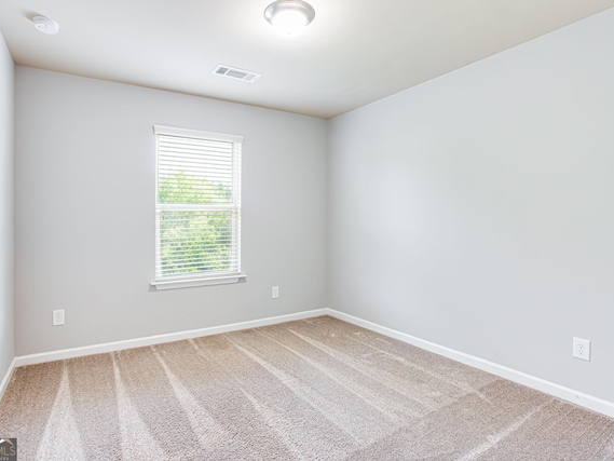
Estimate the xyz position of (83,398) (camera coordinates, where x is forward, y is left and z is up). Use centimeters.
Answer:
(239, 150, -113)

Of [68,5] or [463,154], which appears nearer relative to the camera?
[68,5]

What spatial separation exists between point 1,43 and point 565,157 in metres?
3.86

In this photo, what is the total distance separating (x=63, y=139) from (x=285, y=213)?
2293 millimetres

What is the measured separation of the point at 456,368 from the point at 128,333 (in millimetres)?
2917

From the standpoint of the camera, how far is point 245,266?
13.2 ft

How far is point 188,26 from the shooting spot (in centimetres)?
235

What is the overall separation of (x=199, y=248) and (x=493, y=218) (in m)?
2.74

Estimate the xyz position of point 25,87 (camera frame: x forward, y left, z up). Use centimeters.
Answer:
(289, 231, 117)

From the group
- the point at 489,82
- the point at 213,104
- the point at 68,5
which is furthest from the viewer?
the point at 213,104

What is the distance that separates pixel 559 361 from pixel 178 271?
3239 mm

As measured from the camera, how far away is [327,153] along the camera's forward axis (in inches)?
182

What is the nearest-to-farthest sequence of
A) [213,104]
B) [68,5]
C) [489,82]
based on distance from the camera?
[68,5]
[489,82]
[213,104]

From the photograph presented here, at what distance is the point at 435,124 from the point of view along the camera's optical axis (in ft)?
10.9

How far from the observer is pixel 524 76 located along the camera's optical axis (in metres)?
2.69

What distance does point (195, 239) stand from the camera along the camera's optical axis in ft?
12.3

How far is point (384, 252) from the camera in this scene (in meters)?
3.85

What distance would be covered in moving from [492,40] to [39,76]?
354 centimetres

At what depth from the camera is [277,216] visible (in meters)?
4.24

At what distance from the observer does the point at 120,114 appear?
10.8 feet

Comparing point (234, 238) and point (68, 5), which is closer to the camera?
point (68, 5)

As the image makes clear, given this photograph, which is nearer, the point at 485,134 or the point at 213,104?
the point at 485,134

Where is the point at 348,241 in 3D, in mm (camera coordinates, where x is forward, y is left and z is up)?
(4330, -480, -128)
